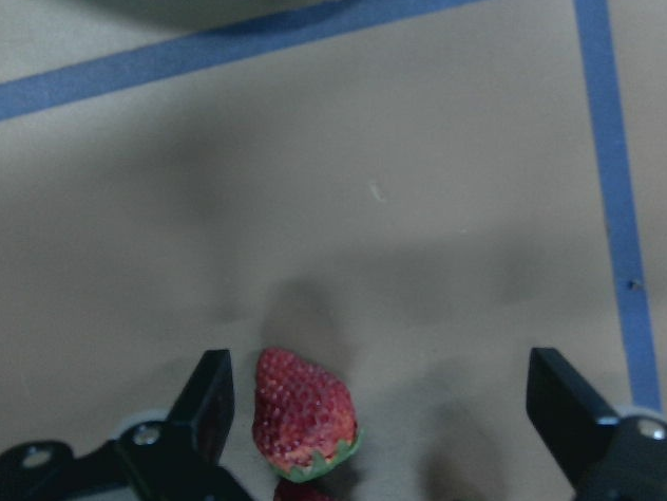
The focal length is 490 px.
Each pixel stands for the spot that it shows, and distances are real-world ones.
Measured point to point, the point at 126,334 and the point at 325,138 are 9 centimetres apart.
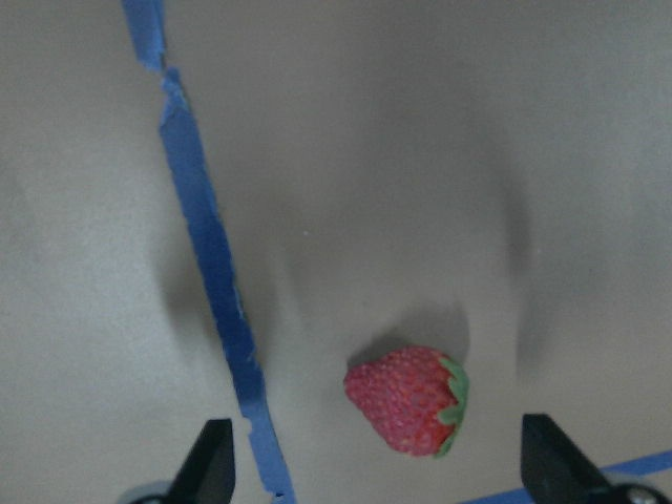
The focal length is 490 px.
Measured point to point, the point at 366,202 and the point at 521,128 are 5 centimetres apart.
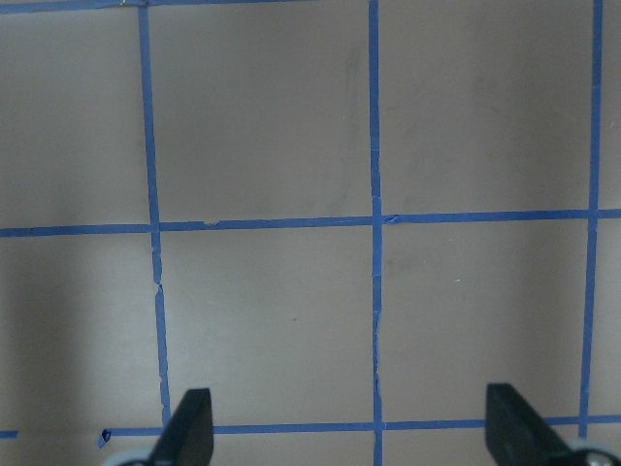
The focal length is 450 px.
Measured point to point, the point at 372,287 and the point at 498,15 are 32 centimetres apart.
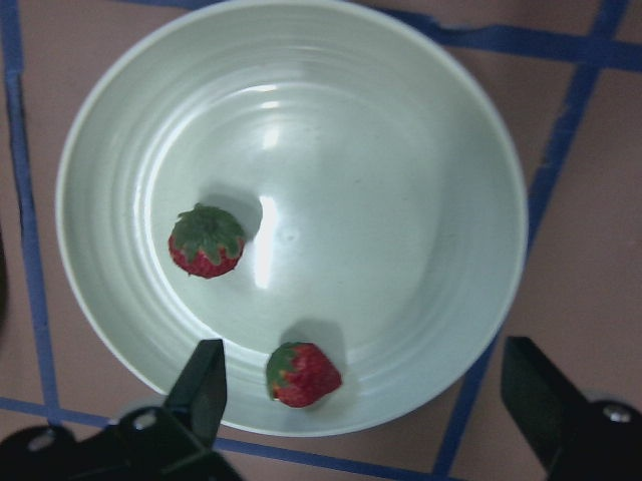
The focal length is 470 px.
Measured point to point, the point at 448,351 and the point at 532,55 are 13 centimetres apart.
